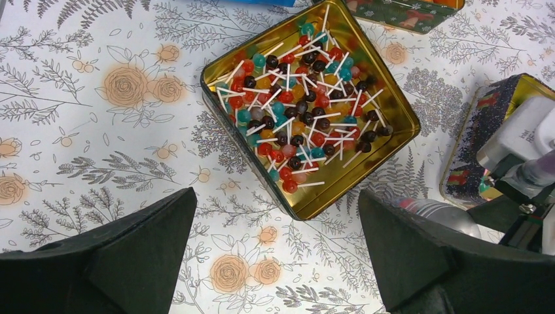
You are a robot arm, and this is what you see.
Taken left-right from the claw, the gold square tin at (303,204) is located 0.029 m right.
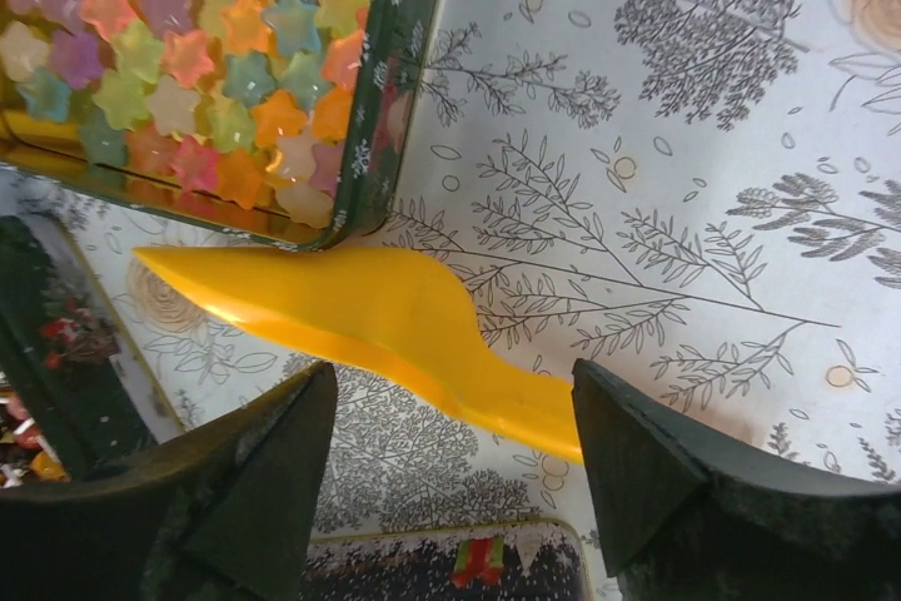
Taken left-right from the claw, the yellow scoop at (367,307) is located 0.025 m left.
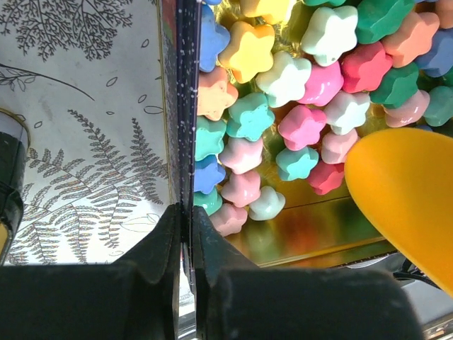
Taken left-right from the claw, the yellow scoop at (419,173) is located 0.110 m right.
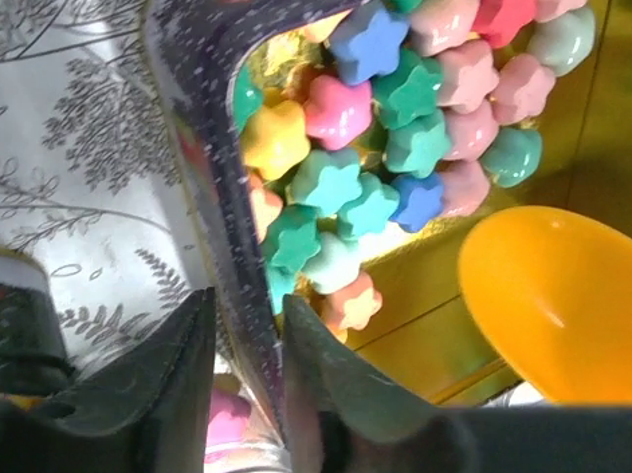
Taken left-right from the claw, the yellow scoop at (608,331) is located 0.119 m right.
